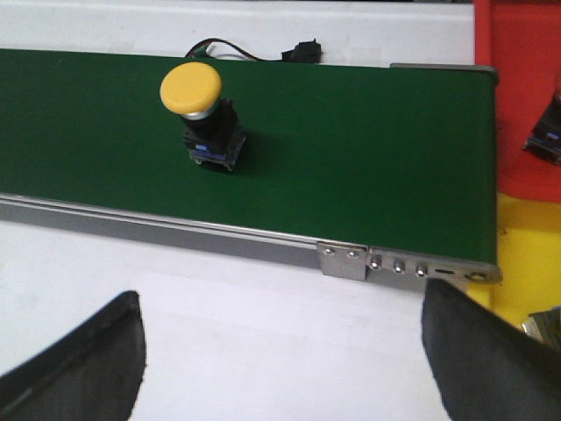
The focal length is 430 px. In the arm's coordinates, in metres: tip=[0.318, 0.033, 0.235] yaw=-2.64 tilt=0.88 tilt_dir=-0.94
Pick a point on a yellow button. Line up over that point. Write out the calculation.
Yellow button: at (189, 89)
Going straight down, the gripper lands at: (338, 395)
Offset right in the picture ~ -0.065 m
Offset up in the picture ~ 0.154 m
Picture right, in the arm's axes = (cos(yaw), sin(yaw)) = (cos(-2.64), sin(-2.64)) = (-0.877, -0.481)
Picture up, in the arm's axes = (-sin(yaw), cos(yaw)) = (0.481, -0.877)
Move = offset right * picture right + offset up * picture up = -0.065 * (-0.877, -0.481) + 0.154 * (0.481, -0.877) = (0.131, -0.104) m
New position = tip + move = (0.318, 0.033) + (0.131, -0.104) = (0.449, -0.071) m
Length of the move = sqrt(0.131**2 + (-0.104)**2) = 0.167 m
Lined up before moving (within 0.02 m)? 0.167 >= 0.02, so no
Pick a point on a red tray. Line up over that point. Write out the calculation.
Red tray: at (517, 32)
Going straight down, the gripper lands at: (338, 395)
Offset right in the picture ~ 0.198 m
Offset up in the picture ~ 0.312 m
Picture right, in the arm's axes = (cos(yaw), sin(yaw)) = (cos(-2.64), sin(-2.64)) = (-0.877, -0.481)
Picture up, in the arm's axes = (-sin(yaw), cos(yaw)) = (0.481, -0.877)
Move = offset right * picture right + offset up * picture up = 0.198 * (-0.877, -0.481) + 0.312 * (0.481, -0.877) = (-0.024, -0.369) m
New position = tip + move = (0.318, 0.033) + (-0.024, -0.369) = (0.294, -0.336) m
Length of the move = sqrt((-0.024)**2 + (-0.369)**2) = 0.370 m
Lined up before moving (within 0.02 m)? 0.370 >= 0.02, so no
